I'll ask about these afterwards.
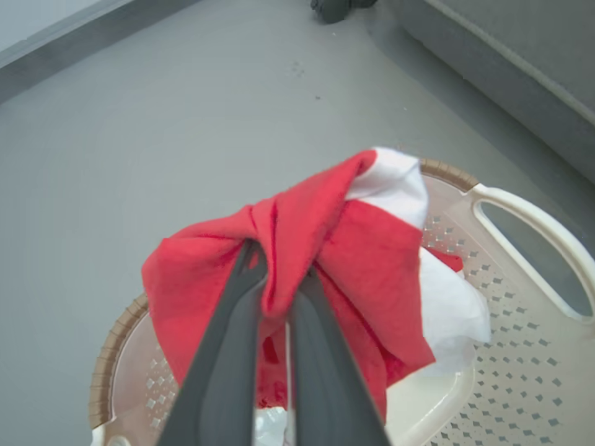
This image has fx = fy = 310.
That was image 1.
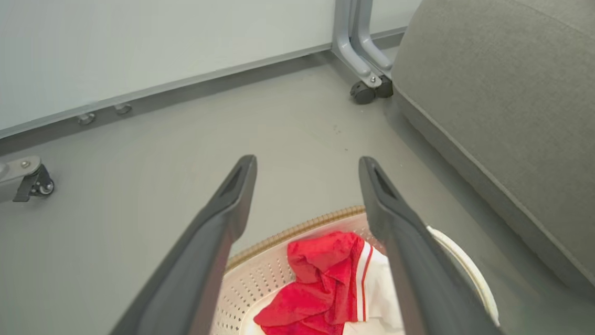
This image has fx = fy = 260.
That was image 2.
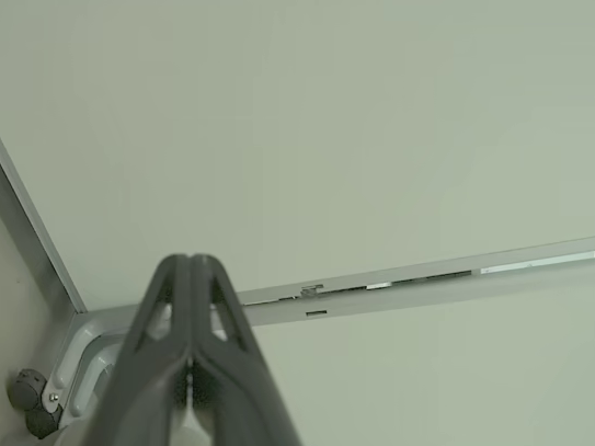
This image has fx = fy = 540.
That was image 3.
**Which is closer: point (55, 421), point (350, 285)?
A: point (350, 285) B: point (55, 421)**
B

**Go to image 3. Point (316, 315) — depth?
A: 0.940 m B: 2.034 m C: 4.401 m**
A

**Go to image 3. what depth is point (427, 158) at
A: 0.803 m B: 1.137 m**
A

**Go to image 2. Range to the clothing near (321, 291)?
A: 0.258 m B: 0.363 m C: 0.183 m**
B

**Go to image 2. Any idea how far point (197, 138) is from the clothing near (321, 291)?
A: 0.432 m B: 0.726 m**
A

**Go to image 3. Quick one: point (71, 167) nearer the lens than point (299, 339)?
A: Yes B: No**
A

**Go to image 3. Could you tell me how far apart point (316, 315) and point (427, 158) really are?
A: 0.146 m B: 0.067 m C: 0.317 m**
C

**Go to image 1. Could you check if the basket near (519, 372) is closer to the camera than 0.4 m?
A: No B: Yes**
B

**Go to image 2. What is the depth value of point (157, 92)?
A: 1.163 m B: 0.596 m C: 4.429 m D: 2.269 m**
B

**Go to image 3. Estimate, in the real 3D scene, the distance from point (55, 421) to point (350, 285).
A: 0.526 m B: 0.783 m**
A

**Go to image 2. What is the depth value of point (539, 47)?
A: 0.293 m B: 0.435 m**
A

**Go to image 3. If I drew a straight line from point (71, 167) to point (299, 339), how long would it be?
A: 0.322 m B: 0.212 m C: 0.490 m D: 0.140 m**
C

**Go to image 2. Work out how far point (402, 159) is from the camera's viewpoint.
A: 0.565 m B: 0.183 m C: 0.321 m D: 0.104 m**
A

